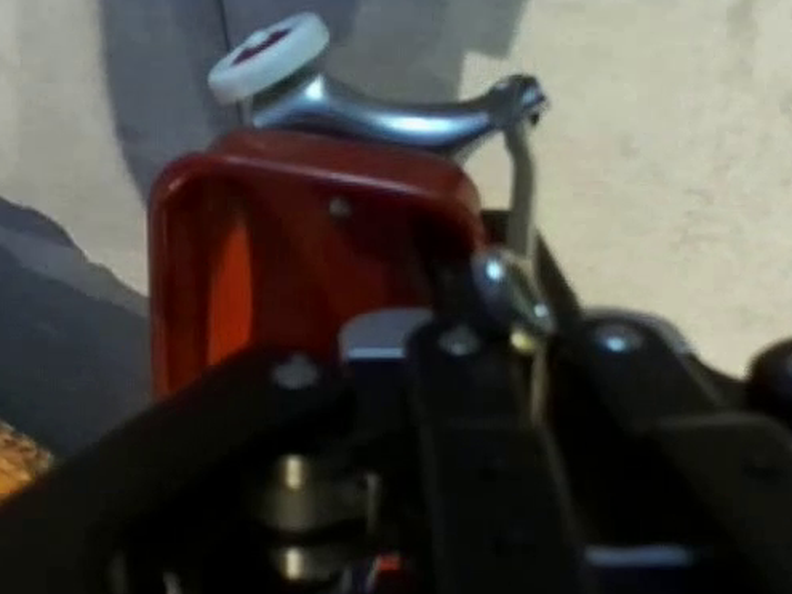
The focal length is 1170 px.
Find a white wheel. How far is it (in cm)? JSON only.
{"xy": [292, 40], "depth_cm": 16.7}
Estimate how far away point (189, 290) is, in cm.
16.6
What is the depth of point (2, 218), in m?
0.287
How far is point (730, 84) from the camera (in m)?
0.191
